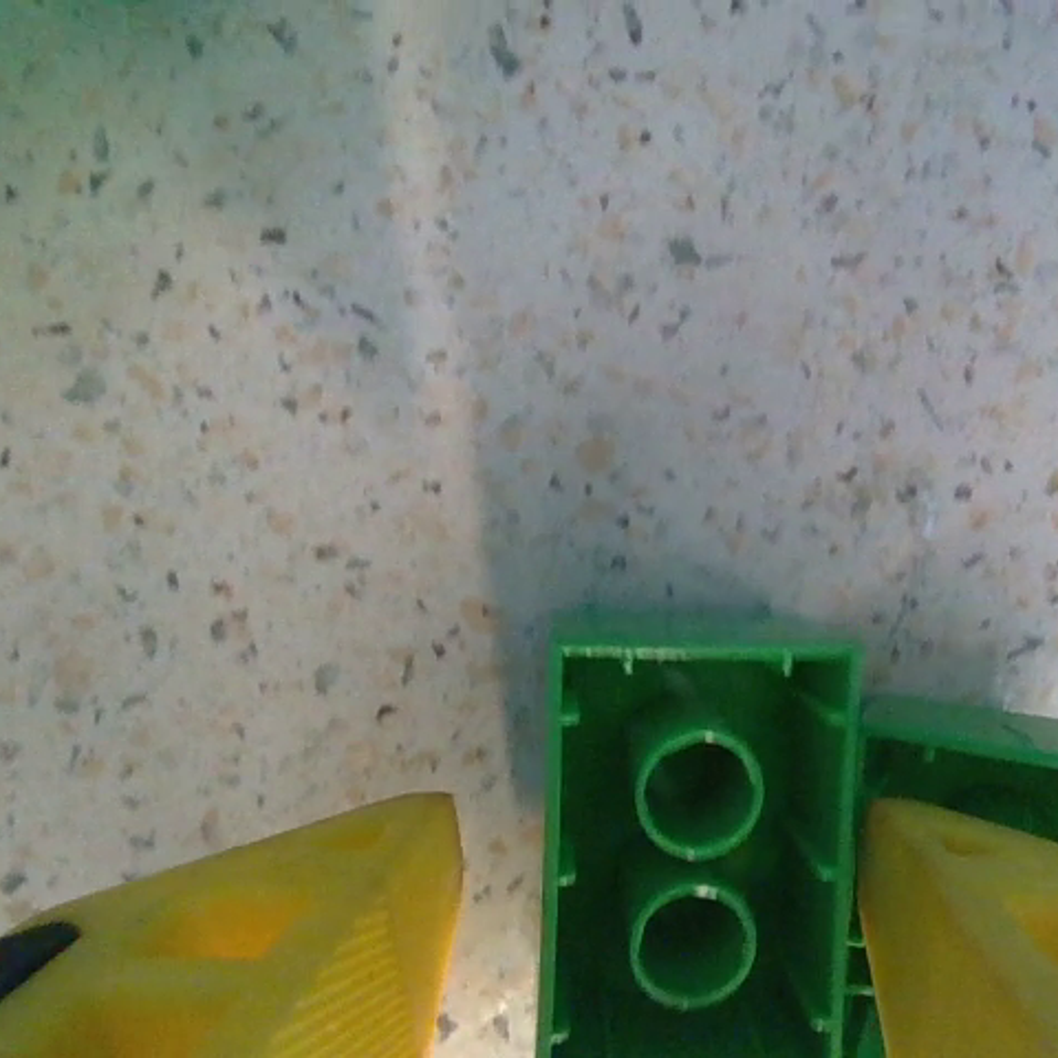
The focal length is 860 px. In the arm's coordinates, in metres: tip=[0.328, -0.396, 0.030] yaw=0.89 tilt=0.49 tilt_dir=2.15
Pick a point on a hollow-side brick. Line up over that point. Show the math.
Hollow-side brick: pixel (702, 871)
Spot straight below the gripper: (657, 843)
Offset right in the picture ≈ 0.004 m
Offset up in the picture ≈ -0.002 m
Picture right, in the arm's axes = (cos(yaw), sin(yaw)) = (cos(0.89), sin(0.89)) = (0.629, 0.777)
Picture up, in the arm's axes = (-sin(yaw), cos(yaw)) = (-0.777, 0.629)
Move = offset right × picture right + offset up × picture up = 0.004 × (0.629, 0.777) + (-0.002) × (-0.777, 0.629) = (0.004, 0.002) m
Goal = tip + move = (0.328, -0.396) + (0.004, 0.002) = (0.332, -0.394) m
Distance to move = √(0.004² + 0.002²) = 0.004 m
Lined up before the move (within 0.02 m)? 0.004 < 0.02, so yes
